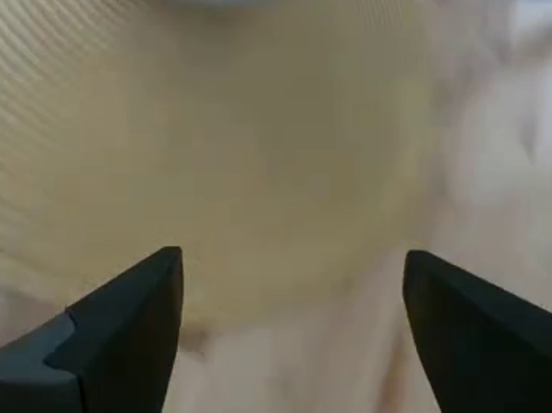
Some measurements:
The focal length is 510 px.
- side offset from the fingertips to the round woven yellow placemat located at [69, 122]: left by 8 cm
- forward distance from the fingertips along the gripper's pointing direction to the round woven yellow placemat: 10 cm
